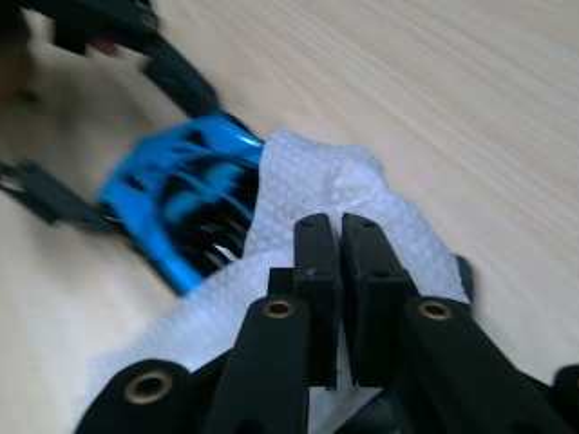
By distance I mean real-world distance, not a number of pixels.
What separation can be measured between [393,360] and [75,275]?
0.449 ft

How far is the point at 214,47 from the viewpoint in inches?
9.31

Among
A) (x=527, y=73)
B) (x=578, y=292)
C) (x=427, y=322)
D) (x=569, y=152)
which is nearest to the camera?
(x=427, y=322)

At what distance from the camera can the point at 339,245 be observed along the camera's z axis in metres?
0.10

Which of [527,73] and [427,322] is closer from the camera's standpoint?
[427,322]

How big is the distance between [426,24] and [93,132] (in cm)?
20.0

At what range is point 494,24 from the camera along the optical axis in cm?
23.0

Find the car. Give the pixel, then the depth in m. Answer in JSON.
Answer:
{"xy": [183, 198], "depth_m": 0.152}

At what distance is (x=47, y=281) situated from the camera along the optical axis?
159mm

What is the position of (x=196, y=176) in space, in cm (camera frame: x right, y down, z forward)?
(-3.7, -1.6, 15.5)

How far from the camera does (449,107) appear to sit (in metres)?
0.20

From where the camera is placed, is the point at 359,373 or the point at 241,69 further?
the point at 241,69

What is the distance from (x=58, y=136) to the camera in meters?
0.20

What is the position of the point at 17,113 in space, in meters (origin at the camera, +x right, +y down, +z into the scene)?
(-0.149, -0.057, 0.216)

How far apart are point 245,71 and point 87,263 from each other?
0.430ft

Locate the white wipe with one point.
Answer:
(337, 208)

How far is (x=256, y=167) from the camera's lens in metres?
0.16

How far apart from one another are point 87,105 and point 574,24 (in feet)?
0.92

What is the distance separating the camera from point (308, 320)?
0.07m
